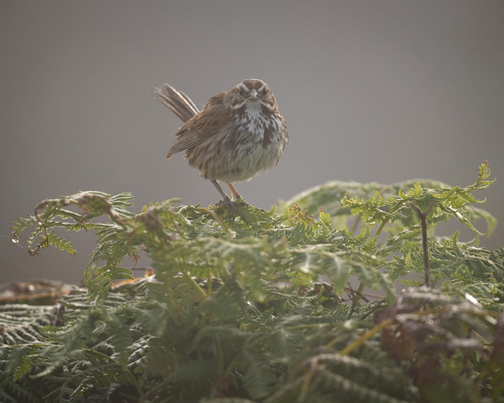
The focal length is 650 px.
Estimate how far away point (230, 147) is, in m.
0.502
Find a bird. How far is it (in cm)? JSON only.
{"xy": [229, 135], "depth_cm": 50.3}
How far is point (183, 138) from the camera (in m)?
0.535
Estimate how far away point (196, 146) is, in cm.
52.2
